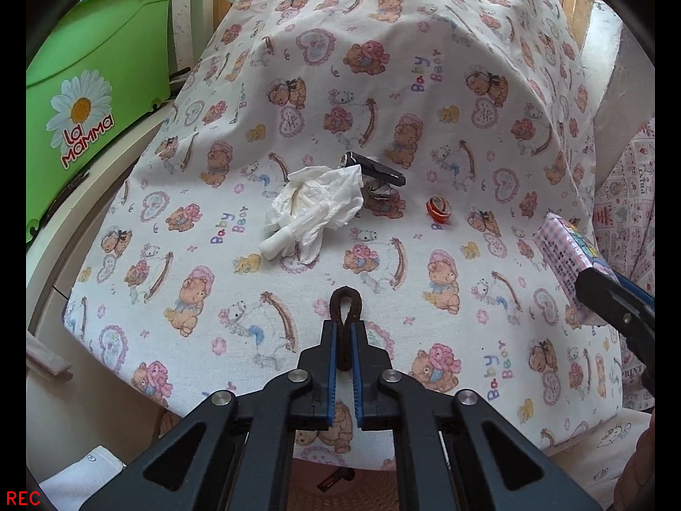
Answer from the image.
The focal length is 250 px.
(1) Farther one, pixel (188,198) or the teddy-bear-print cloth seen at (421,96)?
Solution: Pixel (188,198)
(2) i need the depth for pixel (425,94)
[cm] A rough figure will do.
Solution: Approximately 15cm
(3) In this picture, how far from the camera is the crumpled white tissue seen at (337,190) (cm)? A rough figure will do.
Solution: Approximately 16cm
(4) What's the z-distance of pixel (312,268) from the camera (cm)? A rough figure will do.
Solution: Approximately 16cm
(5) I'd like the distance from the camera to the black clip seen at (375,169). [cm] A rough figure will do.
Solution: Approximately 16cm
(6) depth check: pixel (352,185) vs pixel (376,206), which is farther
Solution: Pixel (376,206)
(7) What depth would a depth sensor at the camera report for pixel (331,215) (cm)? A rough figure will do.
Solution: Approximately 16cm
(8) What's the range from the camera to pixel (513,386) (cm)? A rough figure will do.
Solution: Approximately 11cm
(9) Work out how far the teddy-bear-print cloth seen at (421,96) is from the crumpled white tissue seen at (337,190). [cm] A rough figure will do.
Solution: Approximately 10cm
